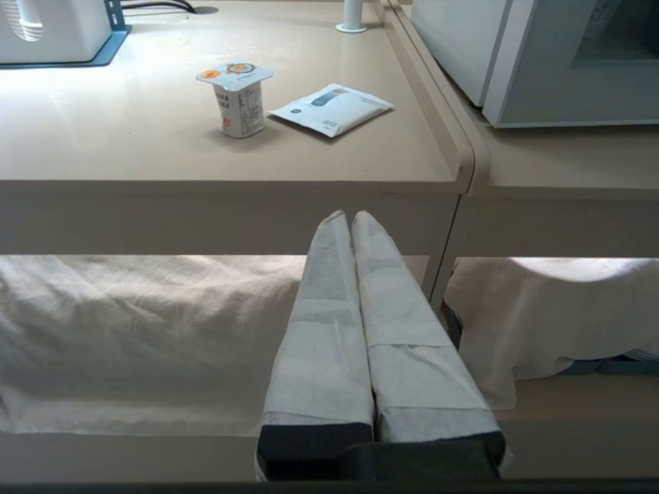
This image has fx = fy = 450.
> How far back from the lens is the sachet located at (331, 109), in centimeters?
52.9 cm
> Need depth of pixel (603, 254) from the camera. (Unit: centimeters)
51.7 cm
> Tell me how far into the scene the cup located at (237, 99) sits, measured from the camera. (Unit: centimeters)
45.0 cm
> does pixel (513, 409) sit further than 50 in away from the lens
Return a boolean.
False
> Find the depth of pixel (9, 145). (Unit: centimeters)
45.3 cm
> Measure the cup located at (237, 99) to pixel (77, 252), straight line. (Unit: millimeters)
238 mm
